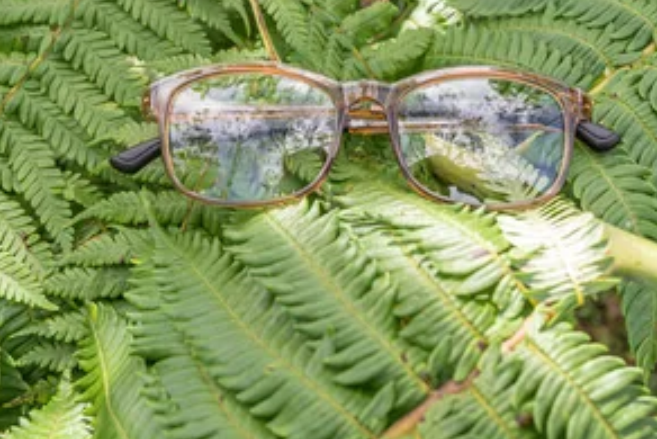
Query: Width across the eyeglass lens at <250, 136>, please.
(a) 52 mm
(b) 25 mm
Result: a
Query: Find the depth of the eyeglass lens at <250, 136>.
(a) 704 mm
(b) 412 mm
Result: b
